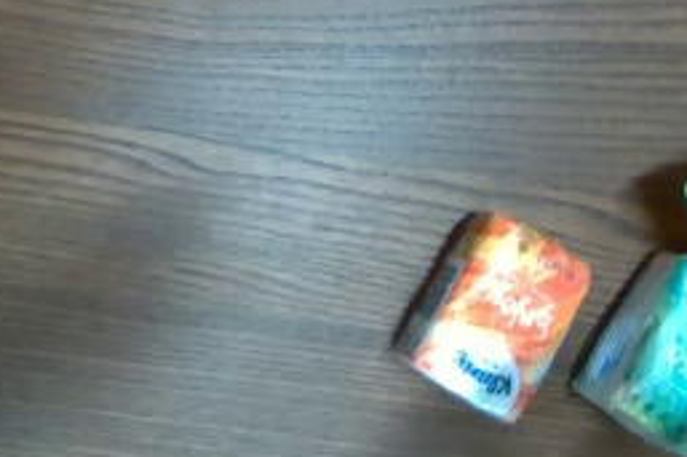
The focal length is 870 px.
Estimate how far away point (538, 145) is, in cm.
39.2
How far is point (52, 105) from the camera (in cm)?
36.3
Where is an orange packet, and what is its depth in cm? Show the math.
Location: (485, 330)
Edges: (451, 391), (538, 234)
Apparent size = sqrt((538 - 451)^2 + (391 - 234)^2) = 179 px
True size: about 7.3 cm
Distance from the camera = focal length * true size / apparent size = 870 * 7.3 / 179 = 35.5 cm
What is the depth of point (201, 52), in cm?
37.1
